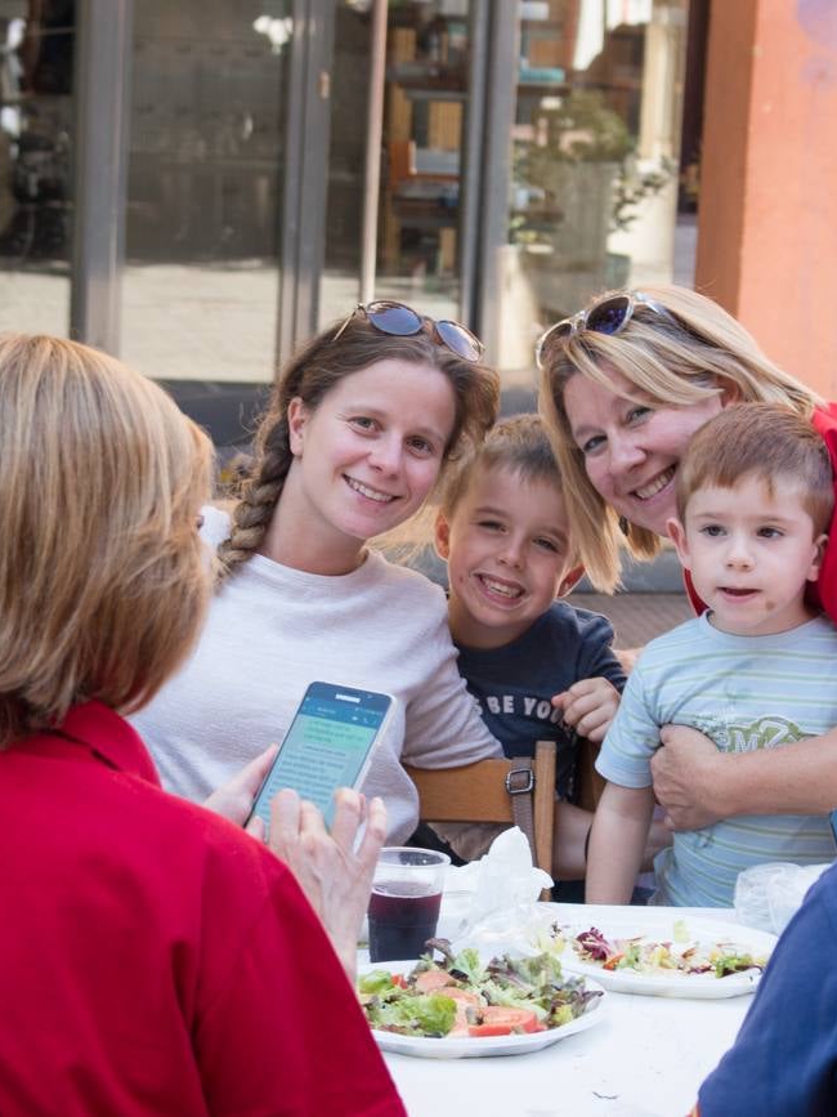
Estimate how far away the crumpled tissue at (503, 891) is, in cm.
255.7
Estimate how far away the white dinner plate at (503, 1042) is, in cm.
216.8
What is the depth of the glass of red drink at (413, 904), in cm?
246.7
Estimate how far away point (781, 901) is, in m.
2.69
